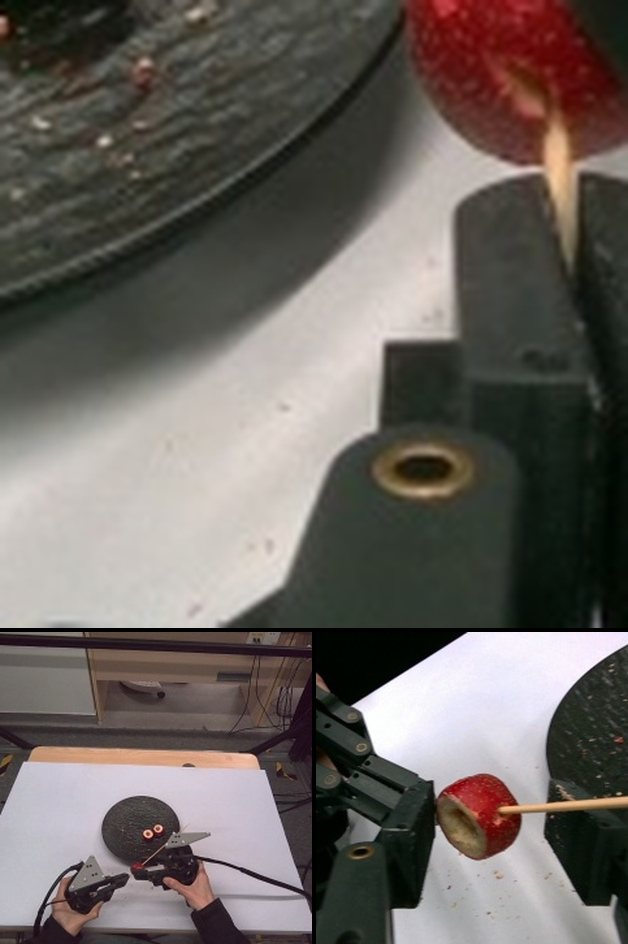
What distance separates the point at 358,386 from the camera in inches?
6.9
What's the z-distance of the point at 197,547 from the camera in inches?
6.3
Along the optical axis, what's the offset from the point at 30,252 to the point at 375,219 in inches?
1.2
